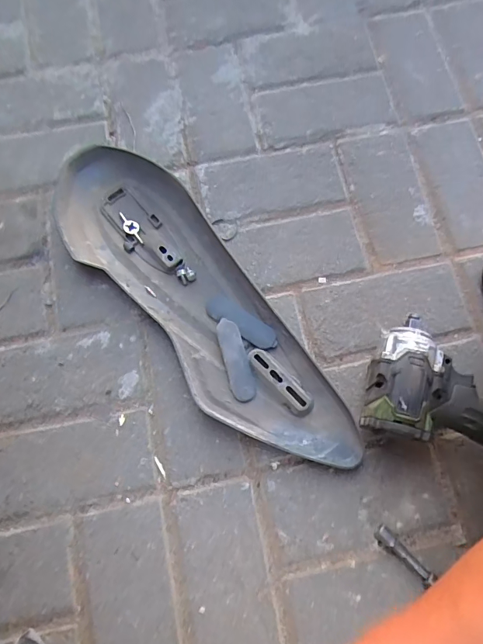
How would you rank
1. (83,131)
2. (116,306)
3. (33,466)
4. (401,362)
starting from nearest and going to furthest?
(401,362) → (33,466) → (116,306) → (83,131)

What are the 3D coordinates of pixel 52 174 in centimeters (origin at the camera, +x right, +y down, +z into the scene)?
(-25.0, -19.6, 57.4)

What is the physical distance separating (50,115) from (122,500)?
50.9 cm

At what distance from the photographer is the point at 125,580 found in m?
0.439

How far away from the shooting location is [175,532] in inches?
17.83

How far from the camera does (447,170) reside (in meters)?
0.572

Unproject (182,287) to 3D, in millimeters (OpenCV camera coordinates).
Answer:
(-71, -42, 522)

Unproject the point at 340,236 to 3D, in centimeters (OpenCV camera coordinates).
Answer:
(12.5, -10.8, 54.6)

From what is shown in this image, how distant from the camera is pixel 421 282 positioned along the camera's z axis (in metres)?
0.526

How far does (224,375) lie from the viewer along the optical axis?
19.07 inches

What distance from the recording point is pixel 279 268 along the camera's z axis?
533mm

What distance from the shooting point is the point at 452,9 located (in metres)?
0.639

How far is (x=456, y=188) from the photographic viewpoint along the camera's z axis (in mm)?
559

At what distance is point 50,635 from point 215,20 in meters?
0.785

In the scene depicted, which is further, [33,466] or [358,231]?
[358,231]

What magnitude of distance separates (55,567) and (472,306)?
0.544 meters

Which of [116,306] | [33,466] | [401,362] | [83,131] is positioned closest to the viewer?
[401,362]

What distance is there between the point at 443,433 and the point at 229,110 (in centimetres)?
48.7

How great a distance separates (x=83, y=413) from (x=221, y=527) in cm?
19.6

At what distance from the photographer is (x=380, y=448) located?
474mm

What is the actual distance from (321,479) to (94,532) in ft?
0.803

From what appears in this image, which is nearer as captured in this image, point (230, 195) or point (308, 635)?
point (308, 635)

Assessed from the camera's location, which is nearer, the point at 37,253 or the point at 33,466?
the point at 33,466
